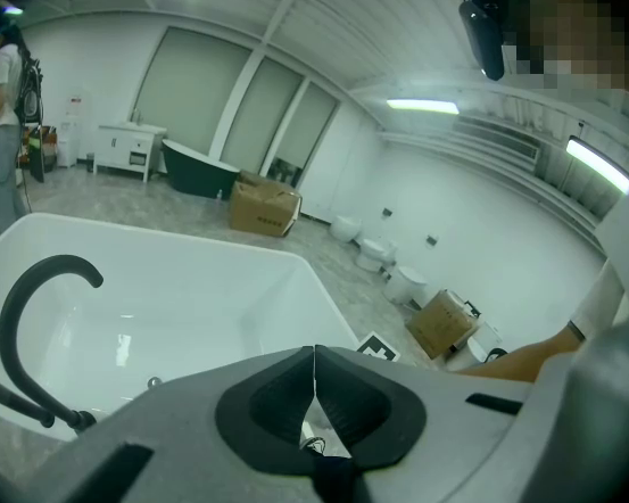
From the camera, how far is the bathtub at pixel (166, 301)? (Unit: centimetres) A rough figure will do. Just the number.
65
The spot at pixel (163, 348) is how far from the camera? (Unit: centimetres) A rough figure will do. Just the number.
57
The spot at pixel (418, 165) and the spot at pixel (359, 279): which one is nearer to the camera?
spot at pixel (359, 279)
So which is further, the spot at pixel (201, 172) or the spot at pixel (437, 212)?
spot at pixel (437, 212)
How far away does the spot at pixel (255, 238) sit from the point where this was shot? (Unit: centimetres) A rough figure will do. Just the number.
209
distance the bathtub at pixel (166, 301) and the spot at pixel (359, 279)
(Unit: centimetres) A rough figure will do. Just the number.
236
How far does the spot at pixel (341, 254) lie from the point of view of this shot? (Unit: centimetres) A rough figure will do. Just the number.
306
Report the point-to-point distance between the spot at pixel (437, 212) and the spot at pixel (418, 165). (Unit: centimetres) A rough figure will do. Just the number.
111
